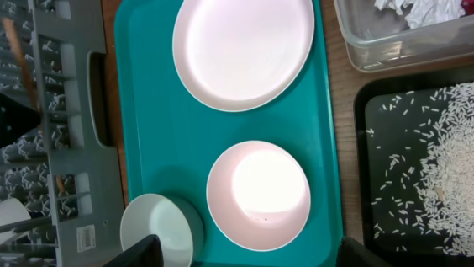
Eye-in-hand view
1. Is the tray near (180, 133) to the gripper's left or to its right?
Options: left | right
left
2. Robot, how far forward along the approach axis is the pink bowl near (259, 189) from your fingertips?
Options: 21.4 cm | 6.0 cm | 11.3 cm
21.4 cm
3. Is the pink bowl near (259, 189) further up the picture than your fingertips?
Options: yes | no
yes
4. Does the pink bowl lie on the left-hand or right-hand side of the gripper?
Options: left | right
right
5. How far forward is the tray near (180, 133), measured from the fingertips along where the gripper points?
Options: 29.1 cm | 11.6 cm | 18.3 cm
29.1 cm
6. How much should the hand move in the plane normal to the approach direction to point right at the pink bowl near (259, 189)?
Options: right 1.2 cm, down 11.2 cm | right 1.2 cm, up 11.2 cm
right 1.2 cm, down 11.2 cm
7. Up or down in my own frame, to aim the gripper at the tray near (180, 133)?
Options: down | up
down
